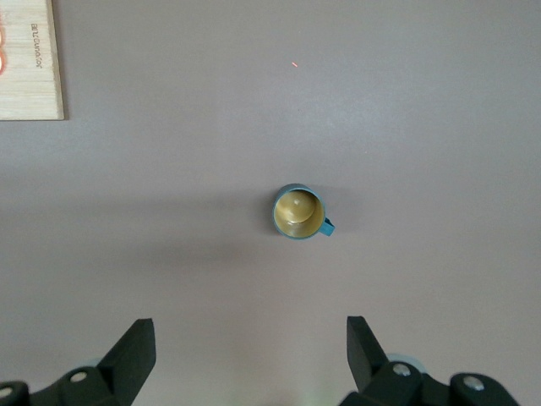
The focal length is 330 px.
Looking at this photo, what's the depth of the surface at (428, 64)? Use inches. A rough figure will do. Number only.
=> 22
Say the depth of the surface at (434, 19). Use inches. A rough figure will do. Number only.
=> 21
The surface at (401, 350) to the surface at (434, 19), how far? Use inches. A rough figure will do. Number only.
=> 24
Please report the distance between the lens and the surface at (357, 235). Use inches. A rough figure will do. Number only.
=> 24
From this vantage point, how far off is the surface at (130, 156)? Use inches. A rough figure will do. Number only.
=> 23
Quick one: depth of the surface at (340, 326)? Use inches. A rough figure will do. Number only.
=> 25
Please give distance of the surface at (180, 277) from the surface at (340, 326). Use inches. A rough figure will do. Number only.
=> 13
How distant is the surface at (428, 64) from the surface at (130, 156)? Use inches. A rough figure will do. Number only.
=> 21
